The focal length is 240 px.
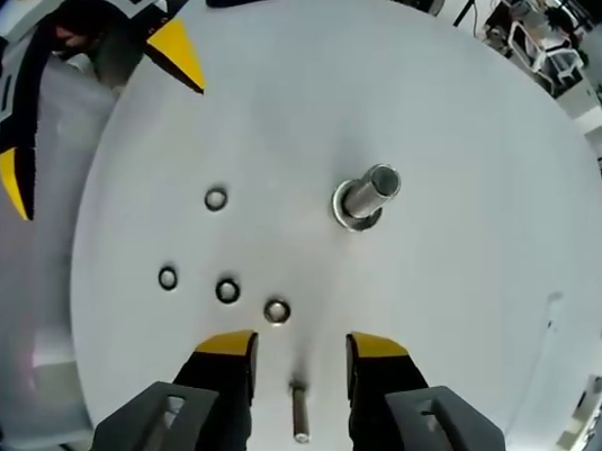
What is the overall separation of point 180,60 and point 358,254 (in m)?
0.173

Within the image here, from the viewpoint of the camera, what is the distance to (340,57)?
0.203 m

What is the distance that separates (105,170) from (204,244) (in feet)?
0.457

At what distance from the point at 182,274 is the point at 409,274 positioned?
173 mm

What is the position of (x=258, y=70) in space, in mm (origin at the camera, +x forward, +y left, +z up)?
(195, 40, 152)

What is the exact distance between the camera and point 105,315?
150 millimetres

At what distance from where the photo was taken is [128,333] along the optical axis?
150 mm

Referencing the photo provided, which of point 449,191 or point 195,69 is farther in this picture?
point 449,191

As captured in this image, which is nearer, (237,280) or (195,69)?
(195,69)

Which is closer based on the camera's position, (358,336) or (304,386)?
(358,336)

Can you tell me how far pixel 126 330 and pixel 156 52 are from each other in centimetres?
21.0

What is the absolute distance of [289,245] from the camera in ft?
0.554

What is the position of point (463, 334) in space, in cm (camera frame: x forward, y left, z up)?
(16.3, -14.8, -9.7)

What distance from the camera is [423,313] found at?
0.165 metres

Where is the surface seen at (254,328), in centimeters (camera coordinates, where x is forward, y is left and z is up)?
(15.8, 3.3, -7.4)

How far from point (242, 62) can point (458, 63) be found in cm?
28.7

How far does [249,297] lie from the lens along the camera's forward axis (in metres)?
0.161

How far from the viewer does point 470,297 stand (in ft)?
0.555

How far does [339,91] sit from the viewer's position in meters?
0.194

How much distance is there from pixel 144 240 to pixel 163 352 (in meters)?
0.094

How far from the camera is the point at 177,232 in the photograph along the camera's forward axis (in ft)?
0.546

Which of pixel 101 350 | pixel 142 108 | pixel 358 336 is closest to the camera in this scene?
pixel 358 336

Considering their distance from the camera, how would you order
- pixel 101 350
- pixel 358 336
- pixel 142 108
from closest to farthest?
1. pixel 358 336
2. pixel 101 350
3. pixel 142 108
